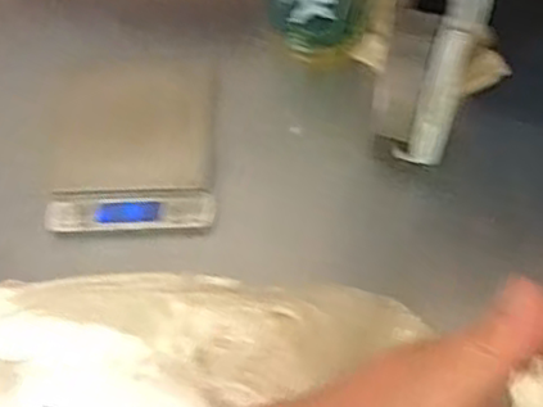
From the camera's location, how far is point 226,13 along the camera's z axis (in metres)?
0.602

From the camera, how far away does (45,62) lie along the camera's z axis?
0.605m

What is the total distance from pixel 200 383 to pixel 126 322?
0.057m

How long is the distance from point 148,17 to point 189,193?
14.0 cm

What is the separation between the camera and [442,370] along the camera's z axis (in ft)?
1.064

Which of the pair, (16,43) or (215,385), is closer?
(215,385)

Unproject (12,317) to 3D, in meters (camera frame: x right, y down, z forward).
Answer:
(-0.146, 0.064, 0.490)

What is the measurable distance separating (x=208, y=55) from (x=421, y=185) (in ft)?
0.568

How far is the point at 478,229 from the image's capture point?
1.953 feet

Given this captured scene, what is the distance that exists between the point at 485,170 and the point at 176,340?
25.6 centimetres

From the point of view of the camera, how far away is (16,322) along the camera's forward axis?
0.490 meters

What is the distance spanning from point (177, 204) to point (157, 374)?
124mm

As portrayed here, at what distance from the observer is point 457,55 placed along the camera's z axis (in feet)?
1.618

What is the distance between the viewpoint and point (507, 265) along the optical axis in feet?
1.929

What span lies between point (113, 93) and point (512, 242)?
0.291 metres

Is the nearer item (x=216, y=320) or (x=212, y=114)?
(x=216, y=320)

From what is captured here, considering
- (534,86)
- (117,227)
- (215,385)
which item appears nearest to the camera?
(215,385)

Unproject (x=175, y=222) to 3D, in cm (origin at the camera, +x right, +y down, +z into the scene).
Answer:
(-6.2, 1.2, 55.3)

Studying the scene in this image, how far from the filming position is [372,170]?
0.604 m

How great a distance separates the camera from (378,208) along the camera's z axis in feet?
1.974

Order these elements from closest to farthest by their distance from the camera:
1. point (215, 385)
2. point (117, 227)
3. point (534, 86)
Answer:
point (215, 385) → point (117, 227) → point (534, 86)

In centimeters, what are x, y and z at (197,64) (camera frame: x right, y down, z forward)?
(-5.2, -9.6, 59.4)
